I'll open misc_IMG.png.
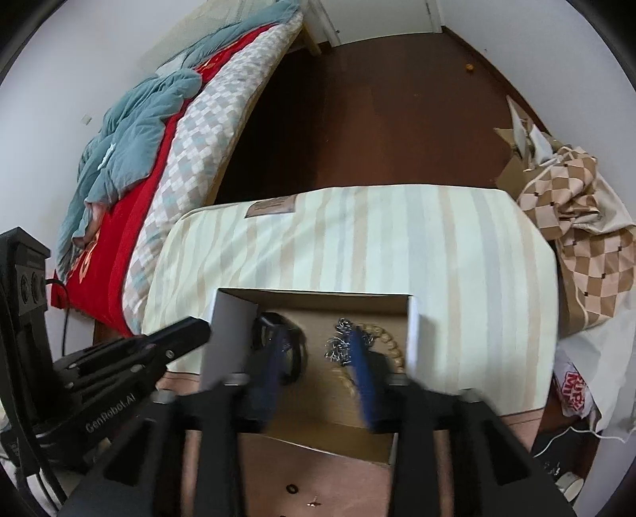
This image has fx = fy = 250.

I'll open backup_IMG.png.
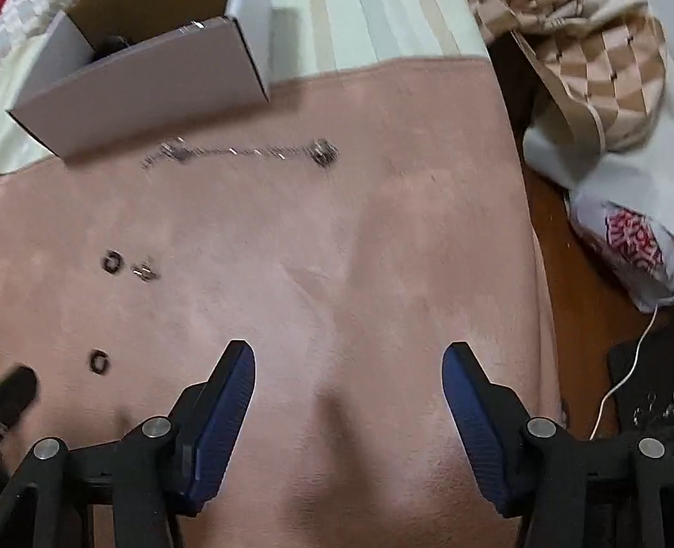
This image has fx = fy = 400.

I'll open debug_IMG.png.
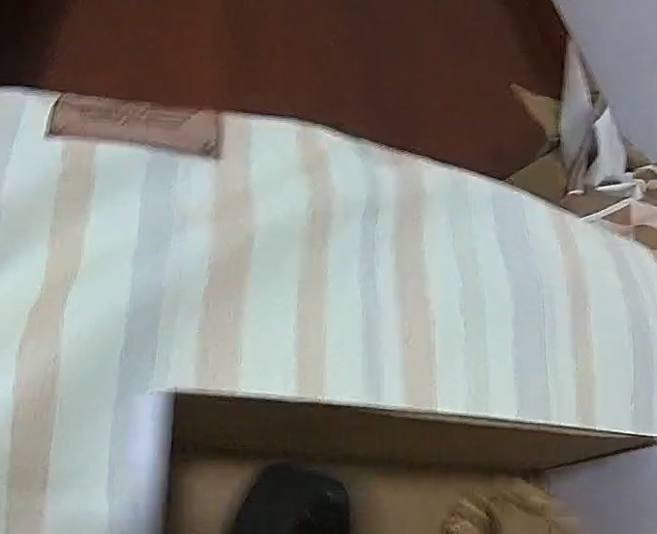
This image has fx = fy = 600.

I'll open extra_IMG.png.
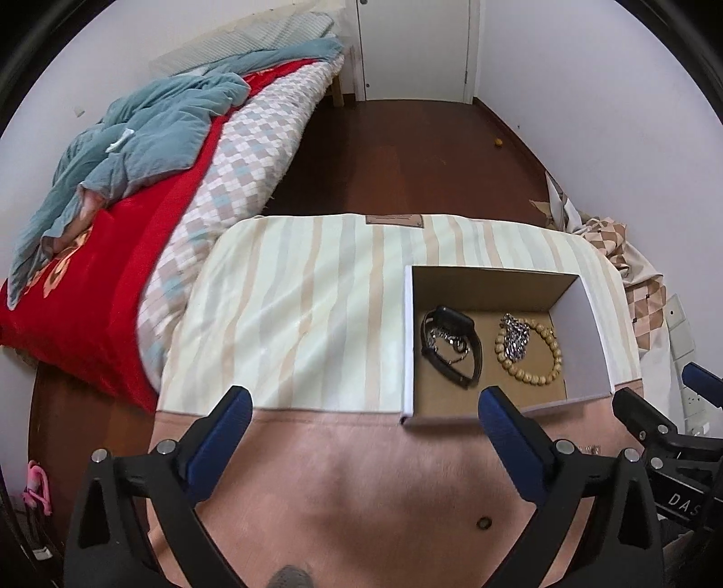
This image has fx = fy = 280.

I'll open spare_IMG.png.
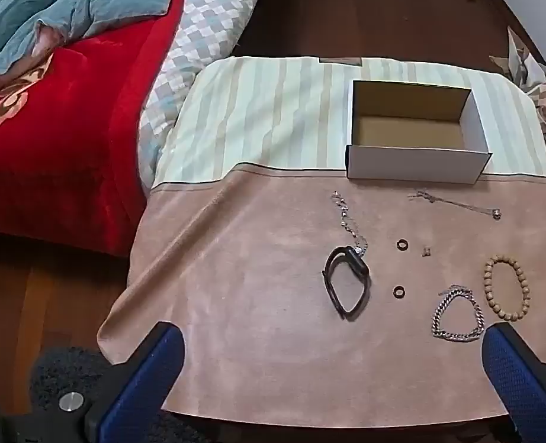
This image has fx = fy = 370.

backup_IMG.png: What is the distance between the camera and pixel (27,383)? Maybe 0.130 meters.
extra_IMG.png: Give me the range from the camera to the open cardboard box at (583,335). I'd say 0.200 meters.
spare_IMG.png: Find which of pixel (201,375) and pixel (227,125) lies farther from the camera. Pixel (227,125).
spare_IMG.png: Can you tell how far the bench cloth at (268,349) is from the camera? The depth is 0.384 meters.
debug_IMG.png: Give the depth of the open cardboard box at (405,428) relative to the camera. About 0.163 meters from the camera.
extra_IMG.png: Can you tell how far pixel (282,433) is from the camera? Close to 0.219 meters.
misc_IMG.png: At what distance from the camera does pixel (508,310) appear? 0.173 meters.
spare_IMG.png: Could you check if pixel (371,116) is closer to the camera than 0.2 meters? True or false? false
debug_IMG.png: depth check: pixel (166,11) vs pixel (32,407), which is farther That's pixel (166,11).
